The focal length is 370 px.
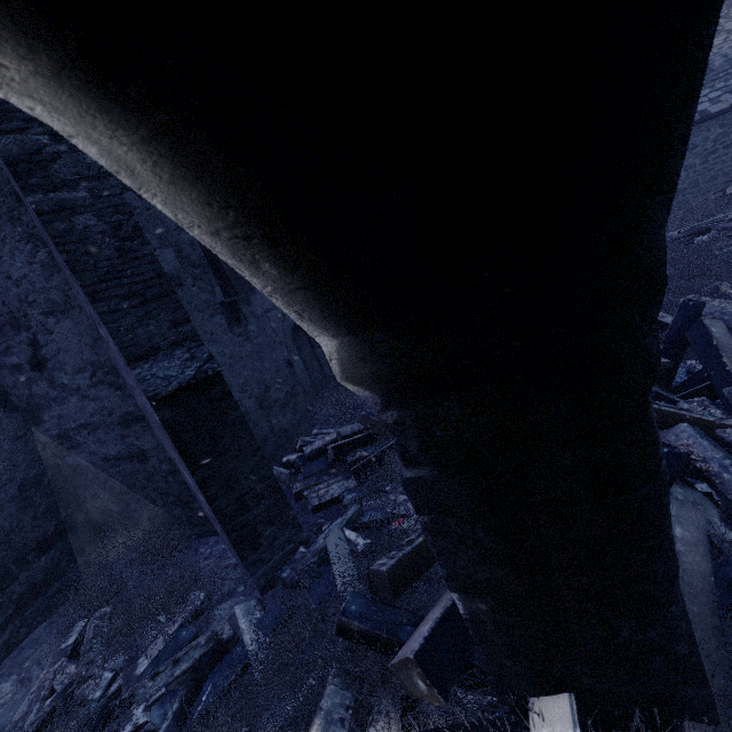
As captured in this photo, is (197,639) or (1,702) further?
(1,702)

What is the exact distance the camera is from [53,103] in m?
0.49

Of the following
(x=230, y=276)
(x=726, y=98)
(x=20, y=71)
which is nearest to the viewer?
(x=20, y=71)

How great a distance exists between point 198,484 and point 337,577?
1.42m

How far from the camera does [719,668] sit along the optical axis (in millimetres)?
1559

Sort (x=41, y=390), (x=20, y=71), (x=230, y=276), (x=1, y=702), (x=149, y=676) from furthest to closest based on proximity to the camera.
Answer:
1. (x=230, y=276)
2. (x=41, y=390)
3. (x=1, y=702)
4. (x=149, y=676)
5. (x=20, y=71)

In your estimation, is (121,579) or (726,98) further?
(726,98)

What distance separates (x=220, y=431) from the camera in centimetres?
325

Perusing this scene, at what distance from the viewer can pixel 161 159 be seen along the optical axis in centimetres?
58

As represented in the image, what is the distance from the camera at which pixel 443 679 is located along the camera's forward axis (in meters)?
1.71

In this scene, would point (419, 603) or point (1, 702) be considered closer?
point (419, 603)

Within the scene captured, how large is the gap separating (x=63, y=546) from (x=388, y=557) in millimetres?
4849

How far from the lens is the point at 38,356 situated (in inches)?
175

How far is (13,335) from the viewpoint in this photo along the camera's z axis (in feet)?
14.5

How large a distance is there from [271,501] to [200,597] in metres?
1.21

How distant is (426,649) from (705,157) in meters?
17.4

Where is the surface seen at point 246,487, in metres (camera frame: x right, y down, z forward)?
(-1.10, 1.12, 3.36)

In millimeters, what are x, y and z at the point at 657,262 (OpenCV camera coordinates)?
(674, -240, 847)

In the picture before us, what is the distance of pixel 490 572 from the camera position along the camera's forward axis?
1437mm

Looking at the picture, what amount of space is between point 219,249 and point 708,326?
4.71 meters

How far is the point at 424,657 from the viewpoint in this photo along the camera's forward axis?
174cm

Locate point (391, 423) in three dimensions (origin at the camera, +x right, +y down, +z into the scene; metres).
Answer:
(0.09, 0.21, 1.34)

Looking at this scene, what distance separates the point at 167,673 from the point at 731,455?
172 inches
